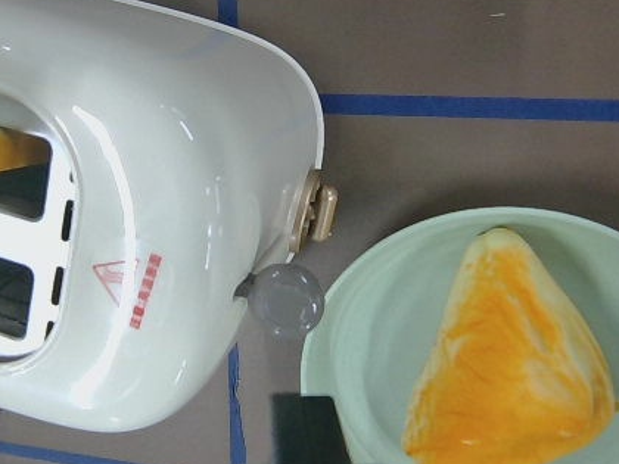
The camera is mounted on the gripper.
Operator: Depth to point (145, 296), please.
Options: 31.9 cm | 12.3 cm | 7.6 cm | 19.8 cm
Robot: 19.8 cm
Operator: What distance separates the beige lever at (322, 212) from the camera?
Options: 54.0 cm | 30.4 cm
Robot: 30.4 cm
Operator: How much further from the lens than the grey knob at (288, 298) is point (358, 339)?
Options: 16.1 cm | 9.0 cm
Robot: 16.1 cm
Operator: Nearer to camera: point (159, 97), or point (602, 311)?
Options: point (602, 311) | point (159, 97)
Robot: point (159, 97)
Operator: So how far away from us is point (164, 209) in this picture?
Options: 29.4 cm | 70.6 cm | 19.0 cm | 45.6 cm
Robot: 19.0 cm
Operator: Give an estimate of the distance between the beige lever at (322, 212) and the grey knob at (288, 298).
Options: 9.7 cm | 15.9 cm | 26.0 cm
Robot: 9.7 cm
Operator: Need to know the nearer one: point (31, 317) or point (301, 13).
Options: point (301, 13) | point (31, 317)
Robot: point (31, 317)
